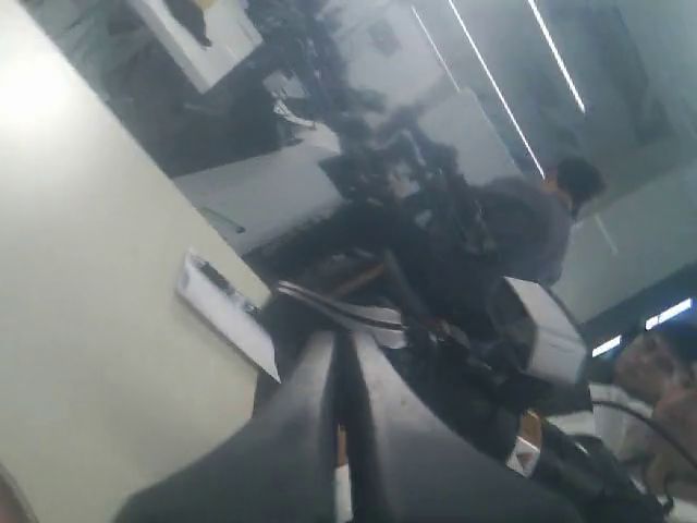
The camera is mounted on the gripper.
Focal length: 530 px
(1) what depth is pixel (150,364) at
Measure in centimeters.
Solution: 43.7 centimetres.
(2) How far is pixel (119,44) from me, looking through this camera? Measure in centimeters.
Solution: 124.7 centimetres.
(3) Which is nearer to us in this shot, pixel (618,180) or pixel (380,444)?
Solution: Pixel (380,444).
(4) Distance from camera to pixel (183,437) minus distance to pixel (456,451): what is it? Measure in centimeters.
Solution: 34.9 centimetres.
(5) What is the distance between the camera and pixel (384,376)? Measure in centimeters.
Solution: 9.3 centimetres.
